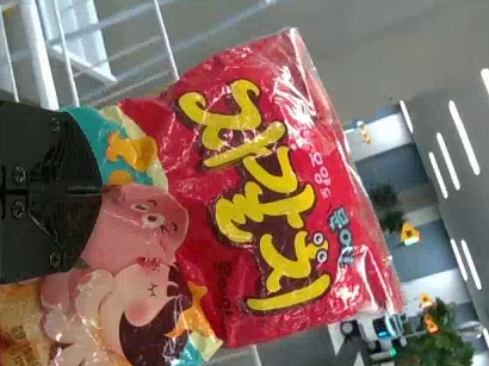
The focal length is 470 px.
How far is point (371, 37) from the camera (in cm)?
132.9
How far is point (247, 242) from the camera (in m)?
0.217
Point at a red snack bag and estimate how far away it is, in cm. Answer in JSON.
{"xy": [284, 243], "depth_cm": 22.2}
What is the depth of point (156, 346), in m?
0.206
